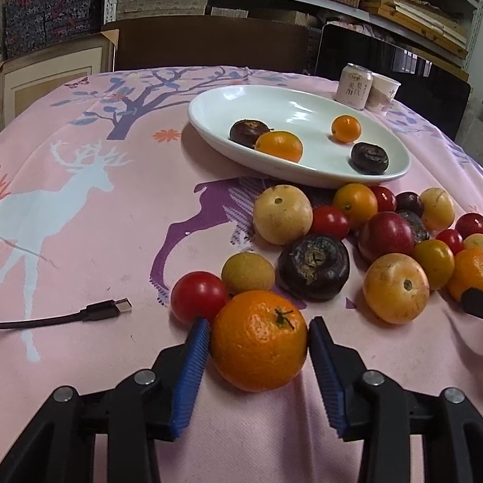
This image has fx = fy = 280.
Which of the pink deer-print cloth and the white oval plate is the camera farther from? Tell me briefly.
Farther: the white oval plate

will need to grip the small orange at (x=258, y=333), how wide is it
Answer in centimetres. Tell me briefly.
The small orange at (x=258, y=333): about 4.0 cm.

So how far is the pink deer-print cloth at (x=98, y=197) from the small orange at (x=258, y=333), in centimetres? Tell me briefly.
Estimated: 17.7 cm.

